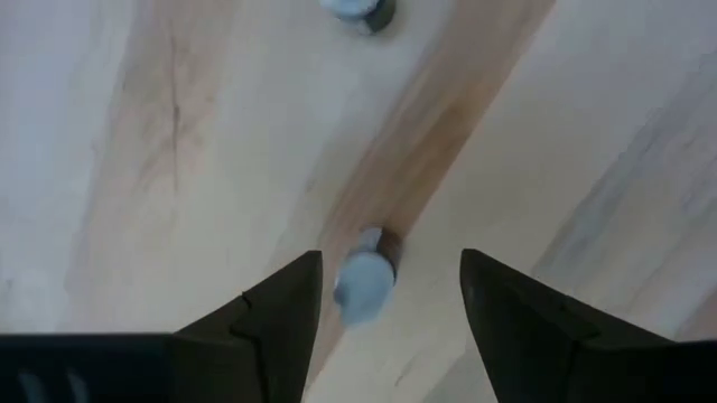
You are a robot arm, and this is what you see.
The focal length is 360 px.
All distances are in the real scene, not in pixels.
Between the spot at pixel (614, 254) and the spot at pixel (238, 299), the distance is 12.0 cm.
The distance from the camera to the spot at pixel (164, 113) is 13.5 cm.
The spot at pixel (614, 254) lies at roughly 12.1 cm from the camera.
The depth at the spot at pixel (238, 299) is 7.5 cm.
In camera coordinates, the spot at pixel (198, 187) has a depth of 14.2 cm.
